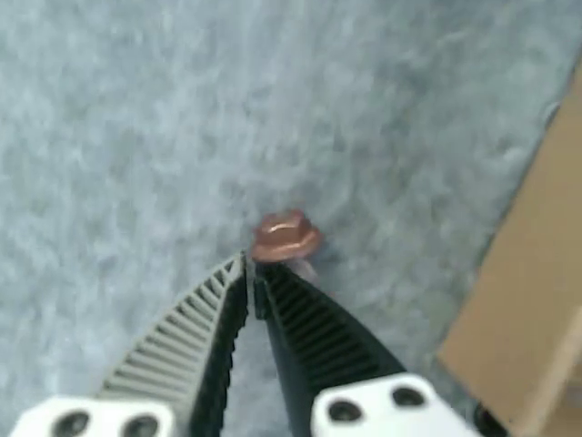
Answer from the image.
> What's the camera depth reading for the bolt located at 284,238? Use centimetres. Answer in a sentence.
Along the camera's viewing axis, the bolt located at 284,238 is 10.5 cm out.
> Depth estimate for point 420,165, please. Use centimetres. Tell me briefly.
By my estimate, point 420,165 is 11.5 cm from the camera.
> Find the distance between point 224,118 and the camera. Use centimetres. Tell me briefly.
In camera coordinates, point 224,118 has a depth of 10.8 cm.
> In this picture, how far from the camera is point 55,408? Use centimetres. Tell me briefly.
The range from the camera to point 55,408 is 7.0 cm.
